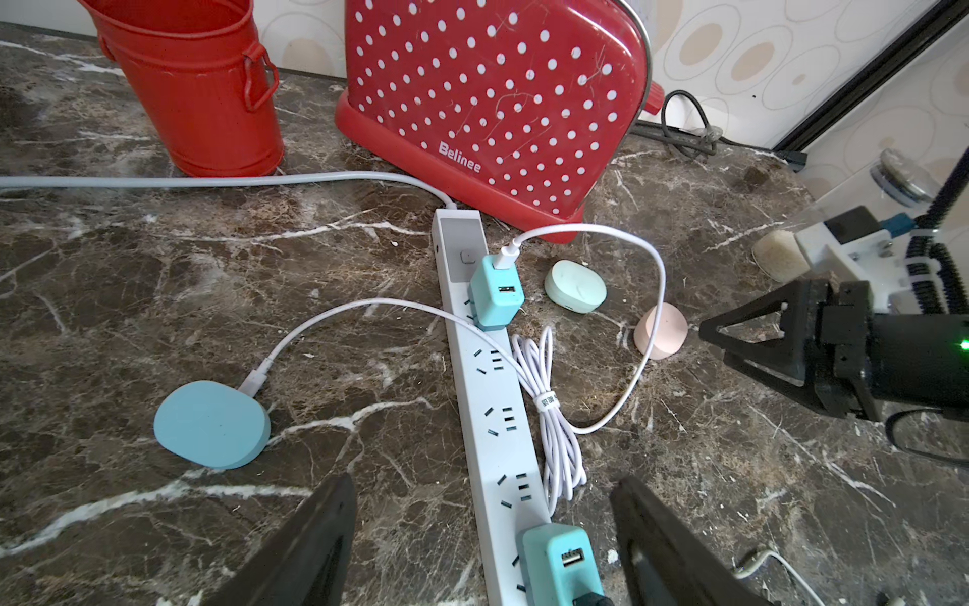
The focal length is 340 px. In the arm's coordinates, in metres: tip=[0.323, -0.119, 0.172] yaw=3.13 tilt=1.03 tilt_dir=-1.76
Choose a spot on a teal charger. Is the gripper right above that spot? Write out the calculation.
Teal charger: at (494, 293)
Spot straight below the gripper: (413, 509)
Gap right in the image ~ 0.035 m
Gap up in the image ~ 0.120 m
Image right, in the arm's axes = (cos(yaw), sin(yaw)) = (cos(3.13), sin(3.13)) = (-1.000, 0.012)
Image up, in the arm's axes = (-sin(yaw), cos(yaw)) = (-0.012, -1.000)
Move = gap right * image right + gap up * image up = 0.035 * (-1.000, 0.012) + 0.120 * (-0.012, -1.000) = (-0.036, -0.120) m
Goal = tip + move = (0.323, -0.119) + (-0.036, -0.120) = (0.287, -0.239) m
Distance to move = sqrt((-0.036)**2 + (-0.120)**2) = 0.125 m
Lined up (within 0.02 m)? 0.125 >= 0.02, so no
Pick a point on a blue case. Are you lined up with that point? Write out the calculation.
Blue case: at (212, 425)
Spot straight below the gripper: (413, 509)
Gap right in the image ~ -0.125 m
Gap up in the image ~ 0.040 m
Image right, in the arm's axes = (cos(yaw), sin(yaw)) = (cos(3.13), sin(3.13)) = (-1.000, 0.012)
Image up, in the arm's axes = (-sin(yaw), cos(yaw)) = (-0.012, -1.000)
Move = gap right * image right + gap up * image up = -0.125 * (-1.000, 0.012) + 0.040 * (-0.012, -1.000) = (0.125, -0.042) m
Goal = tip + move = (0.323, -0.119) + (0.125, -0.042) = (0.448, -0.161) m
Distance to move = sqrt(0.125**2 + (-0.042)**2) = 0.132 m
Lined up (within 0.02 m)? 0.132 >= 0.02, so no
